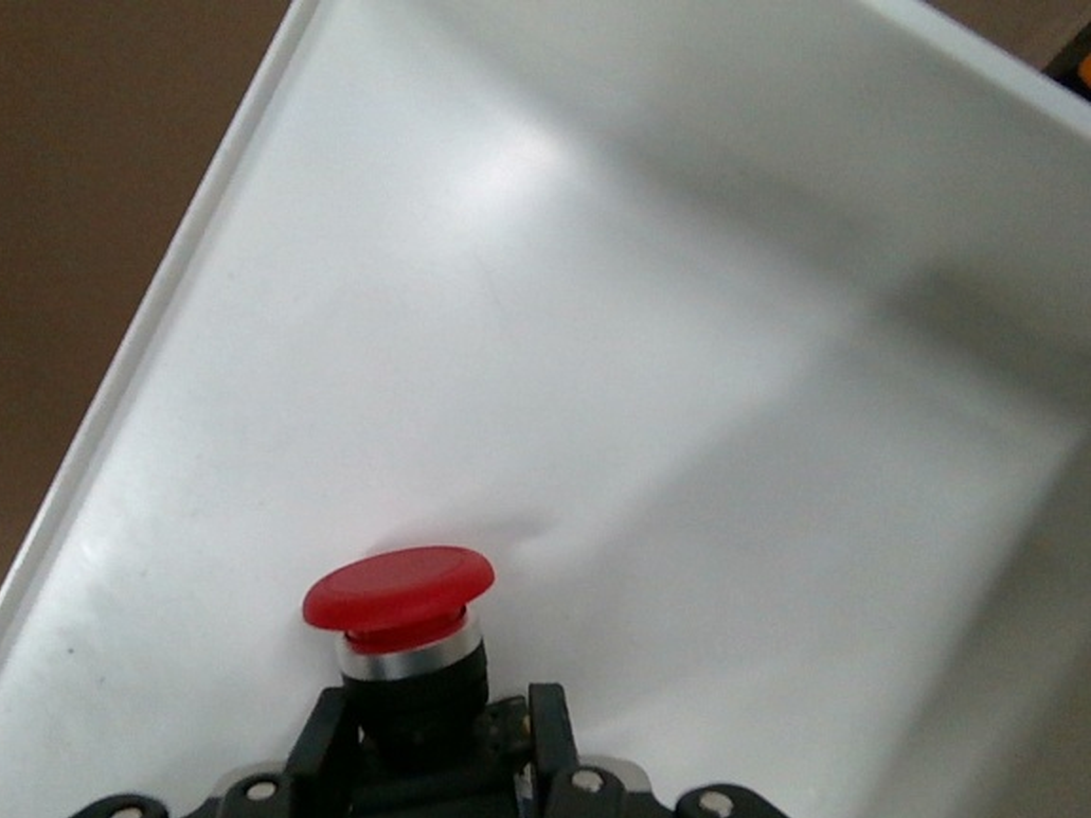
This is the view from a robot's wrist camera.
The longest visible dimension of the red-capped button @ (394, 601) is 3.8 cm.
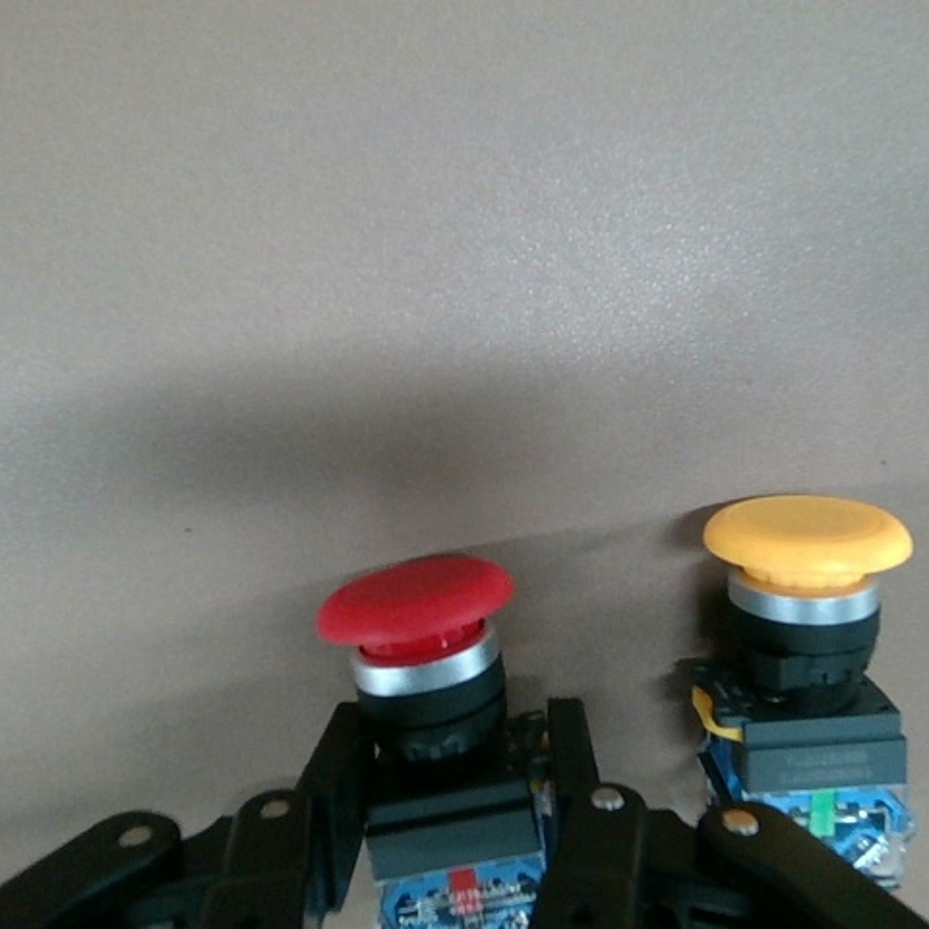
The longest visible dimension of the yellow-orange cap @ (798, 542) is 3.7 cm.
